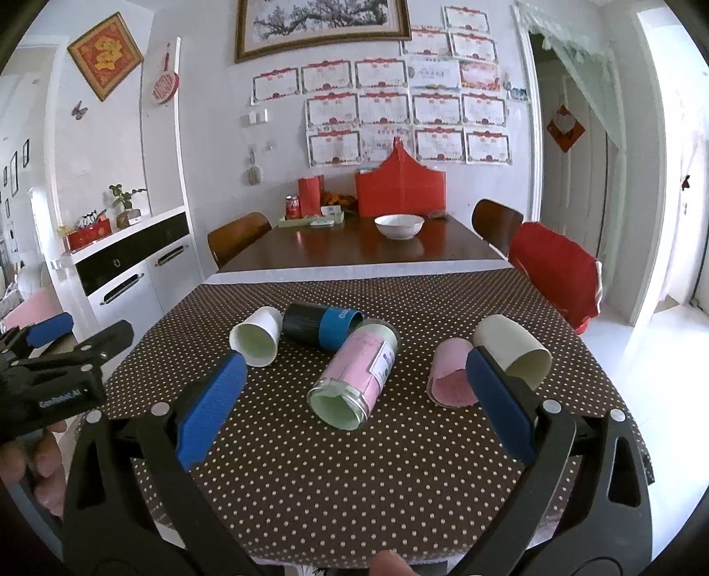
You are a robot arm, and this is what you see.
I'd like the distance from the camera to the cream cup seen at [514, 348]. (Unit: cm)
Its depth is about 26.3 centimetres.

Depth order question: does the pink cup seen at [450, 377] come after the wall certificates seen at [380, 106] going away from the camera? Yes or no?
No.

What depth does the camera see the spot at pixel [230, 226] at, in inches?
That's 40.5 inches.

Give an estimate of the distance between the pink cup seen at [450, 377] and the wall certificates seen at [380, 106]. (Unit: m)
It comes to 1.353 metres.

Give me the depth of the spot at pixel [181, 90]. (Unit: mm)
Looks like 1165 millimetres.

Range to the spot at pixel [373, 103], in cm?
121.5 centimetres from the camera.

